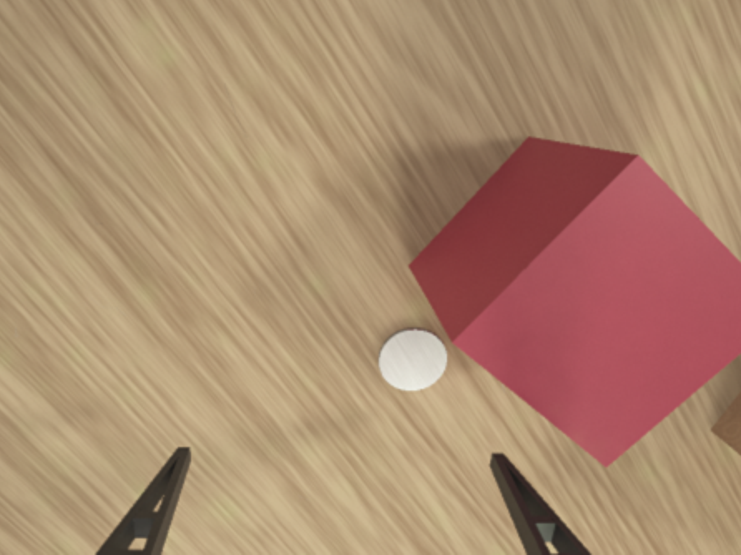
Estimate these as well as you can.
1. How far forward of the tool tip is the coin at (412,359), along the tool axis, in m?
0.029 m or so.
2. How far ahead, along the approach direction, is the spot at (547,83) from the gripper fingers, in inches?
Estimated 1.4 in.
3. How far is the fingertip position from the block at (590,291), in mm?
About 74 mm.
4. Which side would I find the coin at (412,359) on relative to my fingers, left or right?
Pretty sure it's right.
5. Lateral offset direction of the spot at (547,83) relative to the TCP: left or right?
I'm going with right.
